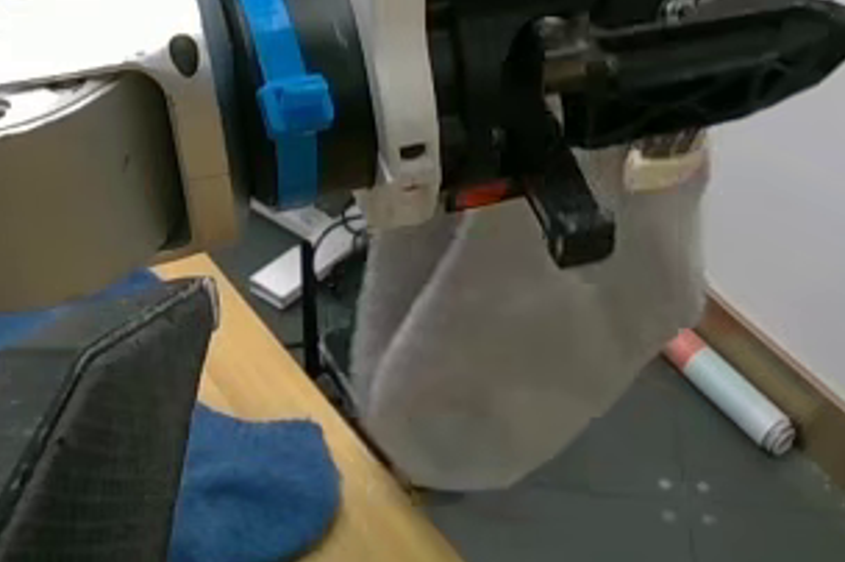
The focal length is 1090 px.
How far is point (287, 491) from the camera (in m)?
0.384
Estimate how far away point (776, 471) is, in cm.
130.5
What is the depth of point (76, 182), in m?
0.196
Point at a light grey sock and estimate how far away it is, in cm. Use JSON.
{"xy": [529, 321], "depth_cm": 31.5}
